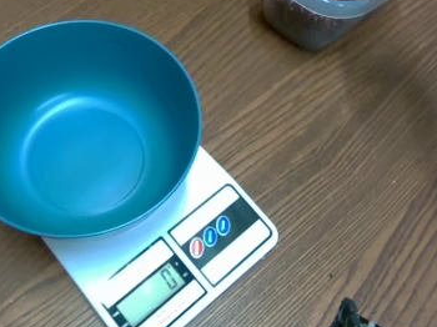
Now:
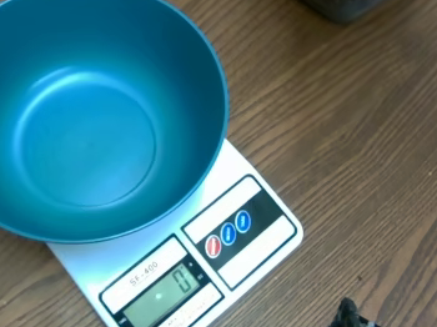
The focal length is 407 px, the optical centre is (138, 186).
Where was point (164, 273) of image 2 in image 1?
[153, 272]
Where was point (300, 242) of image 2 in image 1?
[275, 244]
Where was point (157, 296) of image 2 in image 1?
[147, 292]
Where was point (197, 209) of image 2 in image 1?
[182, 214]
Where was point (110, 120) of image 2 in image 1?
[104, 138]
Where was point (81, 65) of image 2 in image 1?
[79, 91]
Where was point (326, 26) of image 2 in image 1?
[298, 54]
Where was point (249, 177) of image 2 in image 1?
[228, 187]
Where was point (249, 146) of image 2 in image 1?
[229, 160]
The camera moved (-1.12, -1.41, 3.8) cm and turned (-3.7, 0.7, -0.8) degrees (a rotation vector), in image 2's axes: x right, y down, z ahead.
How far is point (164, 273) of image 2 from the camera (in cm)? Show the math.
In image 1: (153, 272)
Lens distortion: small
Without the rotation = (153, 272) rotated by (3.7, -0.7, 0.8) degrees = (147, 245)
Parallax in y = 245 - 273 = -28 px
Pixels from centre = 245 - 186 = 59 px
Depth = (focal length * move down - pixels from centre * move ahead) / parallax = (407 * (-1.41) - 59 * 3.8) / (-28) = (-573.87 - 224.2) / (-28) = -798.07 / (-28) = 28.5 cm
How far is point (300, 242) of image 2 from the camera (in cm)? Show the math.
In image 1: (275, 244)
Lens distortion: small
Without the rotation = (275, 244) rotated by (3.7, -0.7, 0.8) degrees = (268, 219)
Parallax in x = 268 - 300 = -32 px
Pixels from centre = 268 - 138 = 130 px
Depth = (focal length * move right - pixels from centre * move ahead) / parallax = (407 * (-1.12) - 130 * 3.8) / (-32) = (-455.84 - 494) / (-32) = -949.84 / (-32) = 29.7 cm
